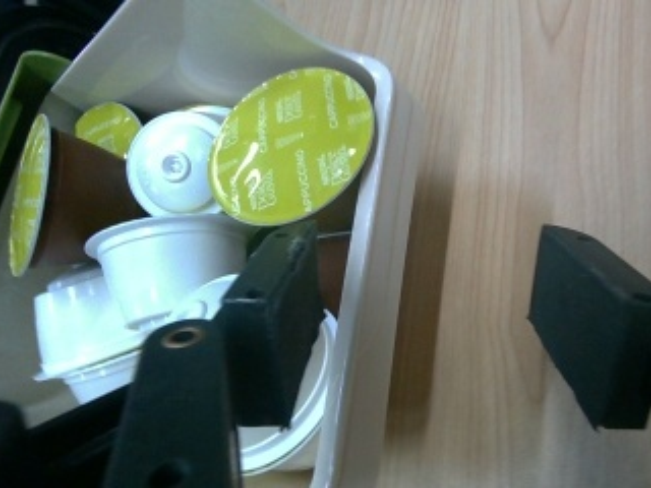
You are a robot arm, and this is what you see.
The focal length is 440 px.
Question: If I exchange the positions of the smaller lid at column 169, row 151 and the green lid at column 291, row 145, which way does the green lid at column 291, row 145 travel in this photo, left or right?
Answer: left

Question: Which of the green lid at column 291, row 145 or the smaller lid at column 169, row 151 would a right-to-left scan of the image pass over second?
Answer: the smaller lid

